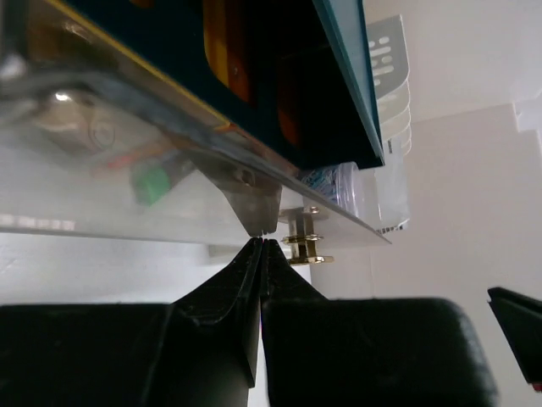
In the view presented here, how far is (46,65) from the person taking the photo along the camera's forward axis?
13.3cm

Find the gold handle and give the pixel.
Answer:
[305, 247]

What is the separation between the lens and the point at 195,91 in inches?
6.73

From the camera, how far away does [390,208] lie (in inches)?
23.33

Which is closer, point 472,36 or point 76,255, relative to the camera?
point 76,255

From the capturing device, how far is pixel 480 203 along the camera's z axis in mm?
759

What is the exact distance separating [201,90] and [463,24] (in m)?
0.48

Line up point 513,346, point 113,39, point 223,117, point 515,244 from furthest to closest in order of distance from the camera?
point 515,244
point 513,346
point 223,117
point 113,39

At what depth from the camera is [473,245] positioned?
755mm

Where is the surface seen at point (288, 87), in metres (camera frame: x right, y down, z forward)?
(0.014, -0.116, 0.319)

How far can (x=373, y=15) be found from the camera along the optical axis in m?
0.44

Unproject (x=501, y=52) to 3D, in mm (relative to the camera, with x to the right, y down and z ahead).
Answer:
(384, -261, 551)

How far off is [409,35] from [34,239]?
20.89 inches

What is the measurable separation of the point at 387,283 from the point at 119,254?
67.9 centimetres

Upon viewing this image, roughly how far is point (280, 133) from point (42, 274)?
0.698 ft

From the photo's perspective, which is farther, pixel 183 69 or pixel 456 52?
pixel 456 52

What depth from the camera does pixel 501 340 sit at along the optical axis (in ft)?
2.35

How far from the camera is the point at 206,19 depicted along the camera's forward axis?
0.637 feet
